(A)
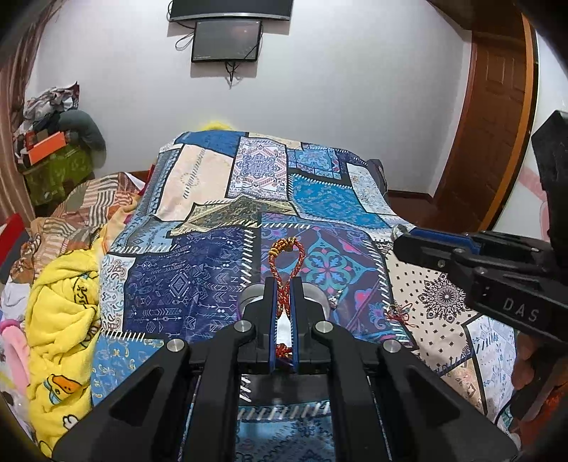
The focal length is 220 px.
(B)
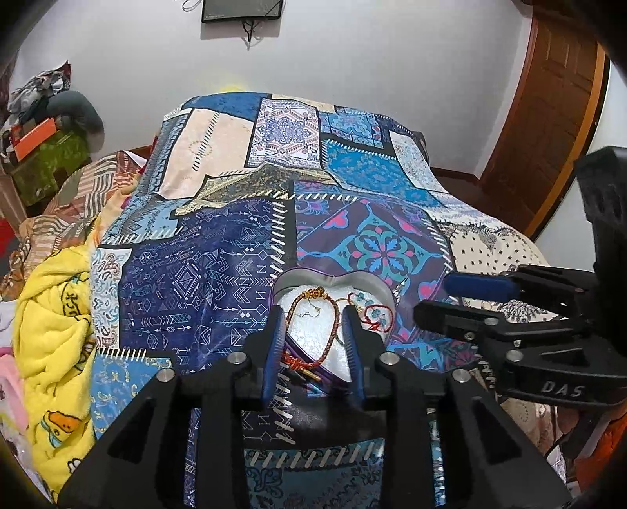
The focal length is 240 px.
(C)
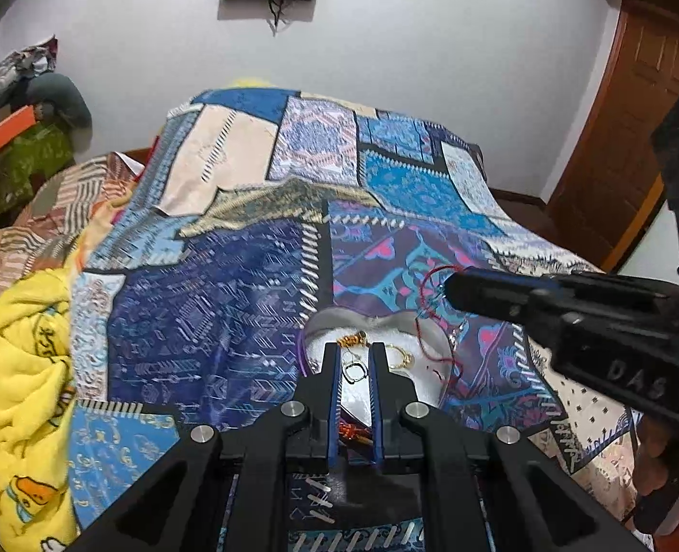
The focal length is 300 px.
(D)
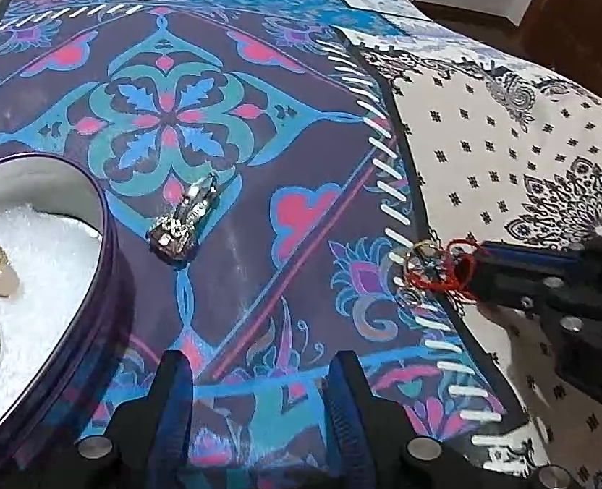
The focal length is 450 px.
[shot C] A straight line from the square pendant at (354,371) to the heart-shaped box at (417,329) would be 0.06 meters long.
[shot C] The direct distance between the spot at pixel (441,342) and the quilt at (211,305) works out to 0.17 meters.
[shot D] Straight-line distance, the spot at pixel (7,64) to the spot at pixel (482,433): 0.24 meters.
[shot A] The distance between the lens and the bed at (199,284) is 0.24 meters.
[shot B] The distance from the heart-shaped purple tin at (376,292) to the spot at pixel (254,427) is 0.15 meters.
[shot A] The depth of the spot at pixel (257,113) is 1.27 meters.
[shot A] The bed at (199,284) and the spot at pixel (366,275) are 0.23 meters apart.
